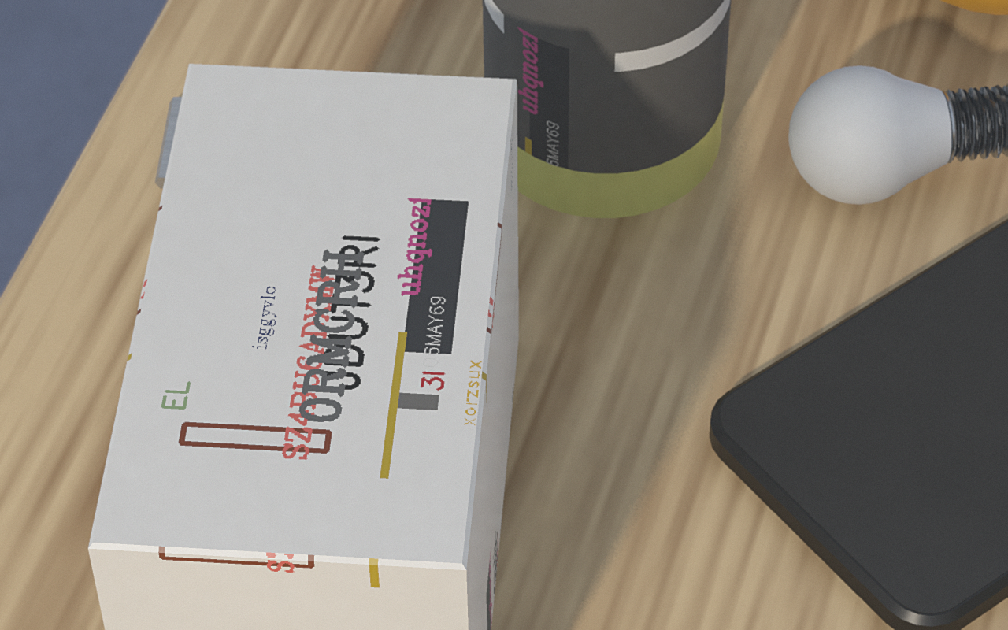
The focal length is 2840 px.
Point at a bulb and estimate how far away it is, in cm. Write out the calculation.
Pixel: (889, 131)
Endpoints: (898, 77), (898, 190)
Size in pixels = 190 - 77 = 113 px
Actual size ≈ 2.5 cm
Distance = focal length * actual size / size in pixels = 2840 * 2.5 / 113 = 62.8 cm
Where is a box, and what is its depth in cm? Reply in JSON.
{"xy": [319, 360], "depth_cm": 51.7}
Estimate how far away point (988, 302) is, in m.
0.621
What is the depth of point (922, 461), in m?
0.593
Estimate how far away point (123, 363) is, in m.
0.623
